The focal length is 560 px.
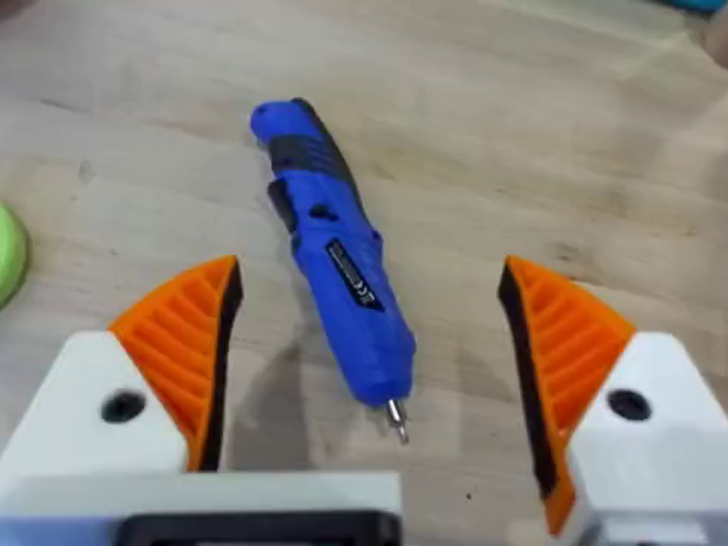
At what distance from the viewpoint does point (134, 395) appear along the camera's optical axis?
0.398 feet

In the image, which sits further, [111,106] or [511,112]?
[511,112]

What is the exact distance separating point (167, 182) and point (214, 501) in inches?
6.34

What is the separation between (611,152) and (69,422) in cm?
25.7

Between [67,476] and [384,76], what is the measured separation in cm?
21.6

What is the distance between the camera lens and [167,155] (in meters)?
0.232

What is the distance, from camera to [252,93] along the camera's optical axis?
9.80 inches

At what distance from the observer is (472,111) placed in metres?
0.267

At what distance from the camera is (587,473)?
107 millimetres

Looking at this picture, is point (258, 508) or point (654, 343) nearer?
point (258, 508)

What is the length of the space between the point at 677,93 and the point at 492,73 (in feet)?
0.339

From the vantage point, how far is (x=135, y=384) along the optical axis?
122 millimetres

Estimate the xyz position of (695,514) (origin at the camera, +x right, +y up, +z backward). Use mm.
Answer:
(60, -44, -101)

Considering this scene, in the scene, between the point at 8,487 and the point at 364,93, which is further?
the point at 364,93

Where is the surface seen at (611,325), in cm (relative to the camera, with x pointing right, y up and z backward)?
(6.5, -1.4, -14.6)

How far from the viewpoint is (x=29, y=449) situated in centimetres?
10.9

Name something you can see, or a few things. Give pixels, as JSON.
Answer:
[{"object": "screwdriver", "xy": [332, 260]}]

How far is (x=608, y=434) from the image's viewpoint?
0.114 m
